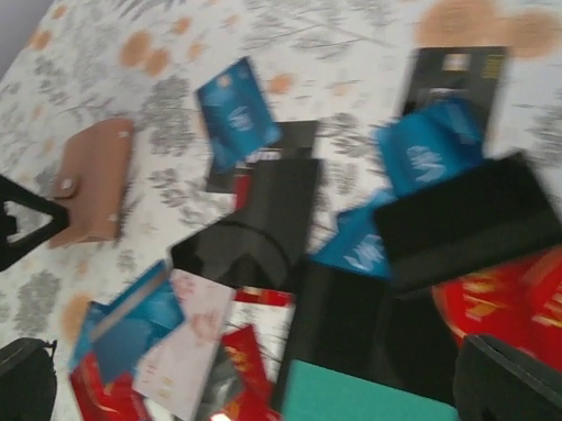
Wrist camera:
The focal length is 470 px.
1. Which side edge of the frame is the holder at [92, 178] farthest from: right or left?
right
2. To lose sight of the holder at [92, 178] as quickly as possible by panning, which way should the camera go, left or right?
right
